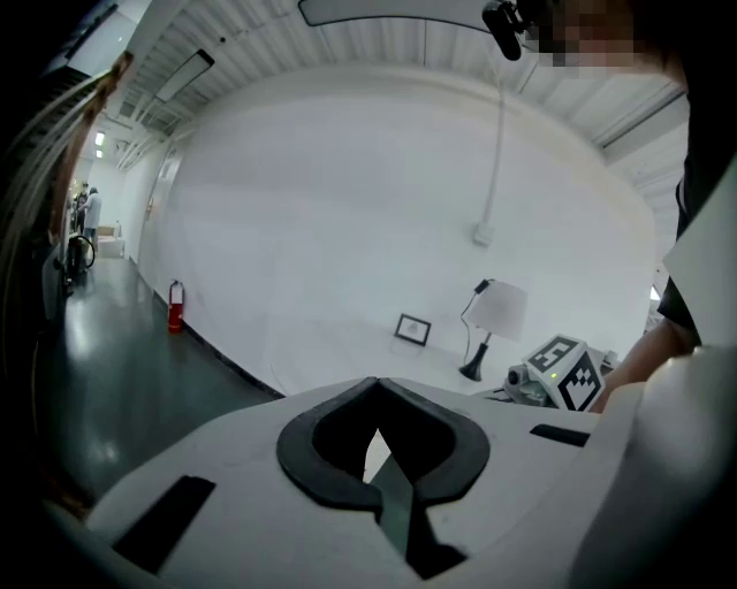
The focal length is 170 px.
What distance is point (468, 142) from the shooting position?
72.4 cm

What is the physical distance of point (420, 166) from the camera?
776 mm

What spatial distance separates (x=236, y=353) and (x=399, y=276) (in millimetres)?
1187

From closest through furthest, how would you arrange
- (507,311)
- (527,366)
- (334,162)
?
(527,366) → (507,311) → (334,162)

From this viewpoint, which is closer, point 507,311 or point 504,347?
point 507,311

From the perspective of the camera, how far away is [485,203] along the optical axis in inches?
28.95

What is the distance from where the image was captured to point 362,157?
81.9 cm

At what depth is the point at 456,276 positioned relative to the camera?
2.542ft

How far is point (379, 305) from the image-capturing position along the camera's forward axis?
83.3 cm

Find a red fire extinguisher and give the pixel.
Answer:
[175,306]

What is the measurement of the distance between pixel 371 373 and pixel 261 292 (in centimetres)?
77.6

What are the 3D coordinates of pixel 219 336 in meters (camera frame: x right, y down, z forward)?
(-1.117, 0.322, 1.017)

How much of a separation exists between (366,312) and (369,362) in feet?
0.85

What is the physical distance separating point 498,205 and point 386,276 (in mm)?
693

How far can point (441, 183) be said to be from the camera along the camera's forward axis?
76.5 centimetres

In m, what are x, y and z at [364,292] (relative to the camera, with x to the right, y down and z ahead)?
(-0.037, 0.000, 0.843)

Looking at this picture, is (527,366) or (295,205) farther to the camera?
(295,205)

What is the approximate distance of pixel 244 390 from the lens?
892mm
